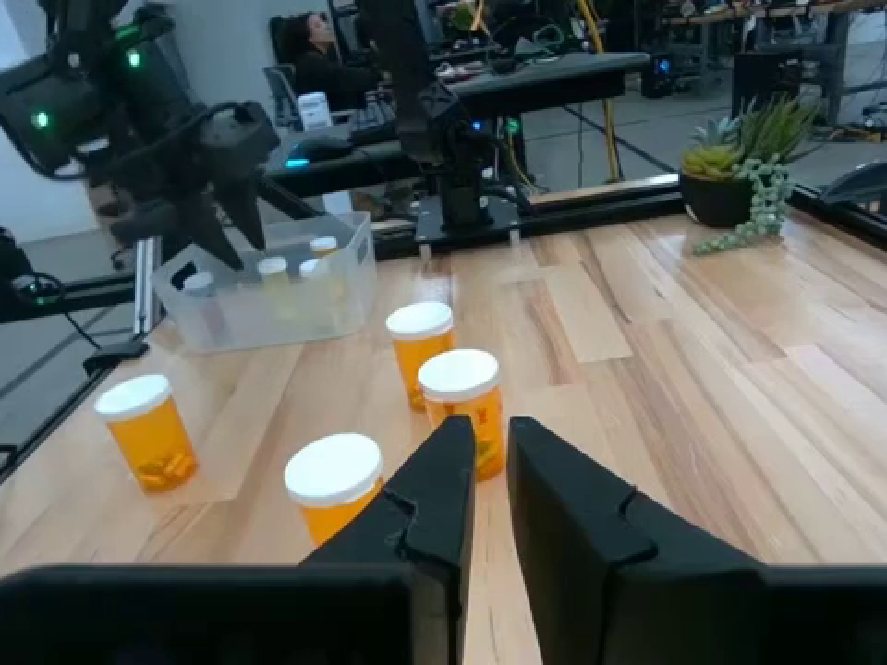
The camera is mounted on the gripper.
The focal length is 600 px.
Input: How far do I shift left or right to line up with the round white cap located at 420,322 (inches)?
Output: Left 1.0 inches.
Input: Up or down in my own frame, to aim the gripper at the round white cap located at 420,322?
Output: Down.
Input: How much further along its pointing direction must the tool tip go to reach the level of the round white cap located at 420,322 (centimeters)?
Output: ~28.6 centimeters.
